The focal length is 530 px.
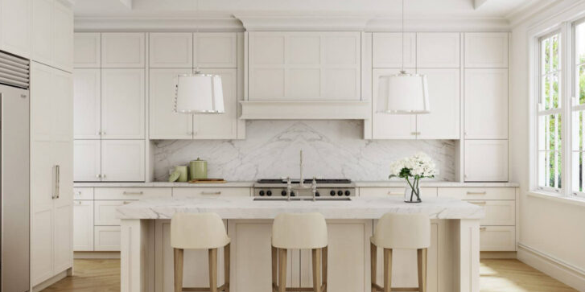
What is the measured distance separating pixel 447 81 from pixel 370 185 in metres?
1.60

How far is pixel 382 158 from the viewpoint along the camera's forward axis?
6.69 metres

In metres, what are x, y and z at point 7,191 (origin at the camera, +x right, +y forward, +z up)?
(-2.25, 4.21, -0.36)

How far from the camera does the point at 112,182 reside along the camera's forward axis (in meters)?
6.36

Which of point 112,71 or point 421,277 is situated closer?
point 421,277

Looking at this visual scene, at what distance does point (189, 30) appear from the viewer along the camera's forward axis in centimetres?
644

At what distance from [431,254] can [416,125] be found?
8.78 feet

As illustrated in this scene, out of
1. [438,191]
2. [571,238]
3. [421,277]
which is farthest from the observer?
[438,191]

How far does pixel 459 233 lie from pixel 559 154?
2.30 meters

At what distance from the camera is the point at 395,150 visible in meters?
6.70

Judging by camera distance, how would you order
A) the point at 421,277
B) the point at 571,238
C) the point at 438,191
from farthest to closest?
the point at 438,191
the point at 571,238
the point at 421,277

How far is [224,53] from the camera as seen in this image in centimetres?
640

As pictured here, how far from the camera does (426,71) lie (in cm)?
637

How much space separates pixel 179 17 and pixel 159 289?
3.46 m

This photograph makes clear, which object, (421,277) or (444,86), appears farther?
(444,86)

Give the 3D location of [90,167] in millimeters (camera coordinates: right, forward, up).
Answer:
(-2432, 6395, -261)

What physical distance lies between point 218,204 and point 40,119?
6.83ft

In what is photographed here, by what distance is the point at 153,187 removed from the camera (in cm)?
623

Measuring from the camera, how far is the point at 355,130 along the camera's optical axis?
669 centimetres

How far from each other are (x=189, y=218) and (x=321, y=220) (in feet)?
2.91

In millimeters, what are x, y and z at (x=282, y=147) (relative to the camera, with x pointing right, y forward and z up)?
(-122, 6706, -20)

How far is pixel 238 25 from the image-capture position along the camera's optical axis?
6.35 metres

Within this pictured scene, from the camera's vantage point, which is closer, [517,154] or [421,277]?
[421,277]
